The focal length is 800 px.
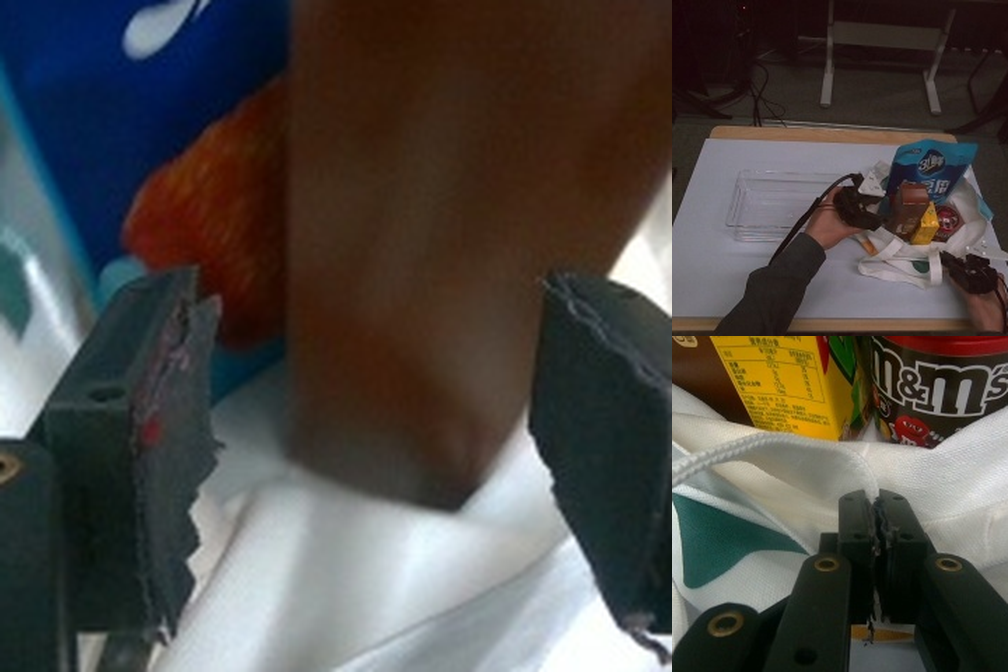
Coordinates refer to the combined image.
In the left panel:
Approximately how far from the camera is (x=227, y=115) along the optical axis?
14.7 centimetres

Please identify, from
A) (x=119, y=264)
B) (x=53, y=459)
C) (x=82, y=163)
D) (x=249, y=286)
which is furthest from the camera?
(x=249, y=286)

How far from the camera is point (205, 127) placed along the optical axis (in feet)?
0.474

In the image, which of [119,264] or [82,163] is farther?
[119,264]

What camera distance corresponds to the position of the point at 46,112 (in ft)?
0.381

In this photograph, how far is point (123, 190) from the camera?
0.141 metres

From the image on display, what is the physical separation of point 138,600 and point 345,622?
85 millimetres

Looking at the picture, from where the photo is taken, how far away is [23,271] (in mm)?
125

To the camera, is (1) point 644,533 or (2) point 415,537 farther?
(2) point 415,537

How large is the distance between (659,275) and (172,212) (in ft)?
0.486

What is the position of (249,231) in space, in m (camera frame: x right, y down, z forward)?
(-0.019, -0.023, 0.175)

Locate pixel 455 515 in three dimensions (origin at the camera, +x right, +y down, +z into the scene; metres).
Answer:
(0.027, 0.040, 0.182)

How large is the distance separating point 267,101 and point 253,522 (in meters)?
0.083

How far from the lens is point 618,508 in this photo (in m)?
0.083

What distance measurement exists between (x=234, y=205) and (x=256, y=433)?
0.084m

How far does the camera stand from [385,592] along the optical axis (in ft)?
0.525

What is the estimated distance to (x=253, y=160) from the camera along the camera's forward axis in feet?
0.527

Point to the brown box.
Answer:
(477, 179)
